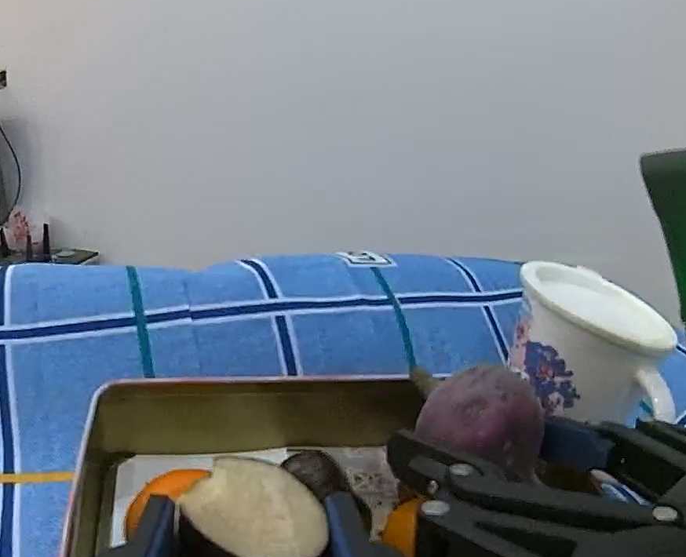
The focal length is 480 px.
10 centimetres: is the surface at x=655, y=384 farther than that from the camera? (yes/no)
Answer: yes
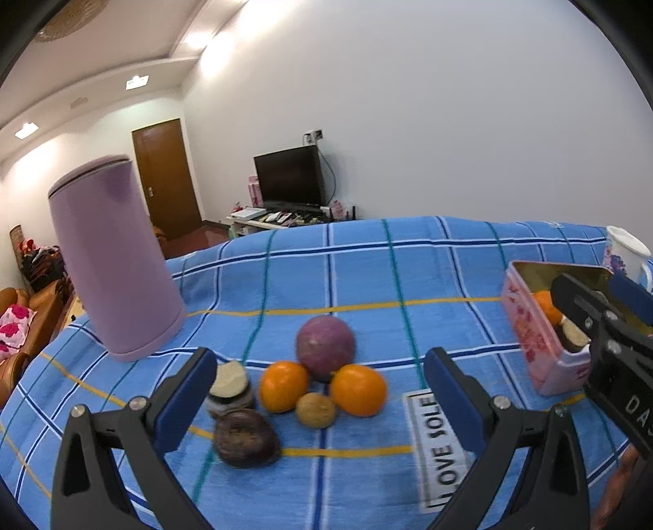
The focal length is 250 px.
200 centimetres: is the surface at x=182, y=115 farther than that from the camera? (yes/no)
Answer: yes
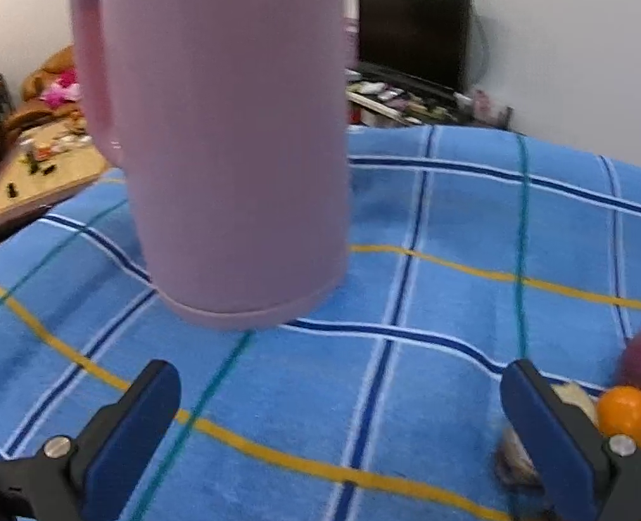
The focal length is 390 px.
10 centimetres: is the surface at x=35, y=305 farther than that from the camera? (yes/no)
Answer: yes
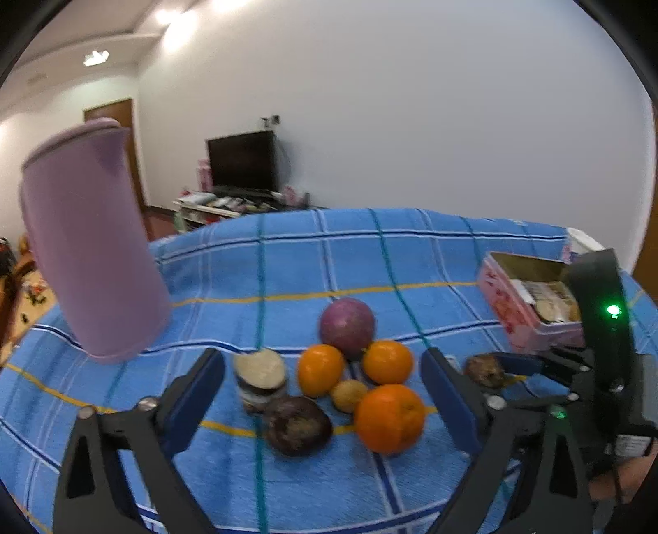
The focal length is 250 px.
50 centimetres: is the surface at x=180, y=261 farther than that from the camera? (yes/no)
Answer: no
